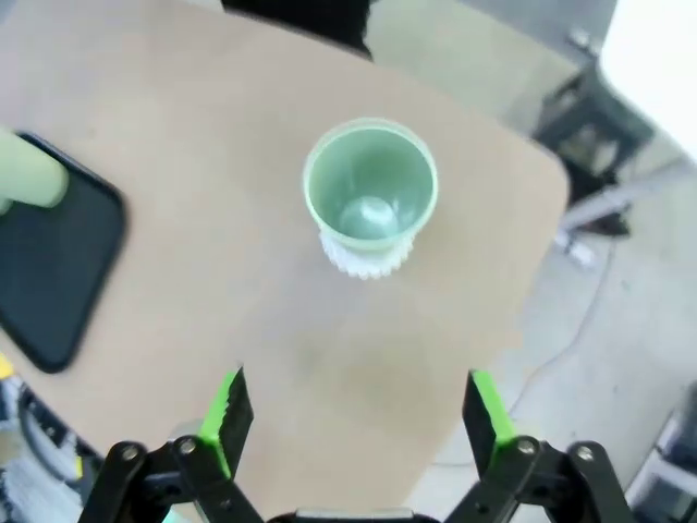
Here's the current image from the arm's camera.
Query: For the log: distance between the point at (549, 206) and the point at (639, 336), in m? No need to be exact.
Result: ~1.30 meters
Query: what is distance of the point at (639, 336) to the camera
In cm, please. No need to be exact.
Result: ~126 centimeters
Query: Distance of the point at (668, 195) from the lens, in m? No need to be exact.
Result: ~1.30 meters
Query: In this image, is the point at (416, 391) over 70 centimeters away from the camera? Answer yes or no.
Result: no
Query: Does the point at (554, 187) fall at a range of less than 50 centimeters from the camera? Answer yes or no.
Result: yes
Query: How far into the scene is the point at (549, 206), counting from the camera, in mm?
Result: ~404 millimeters
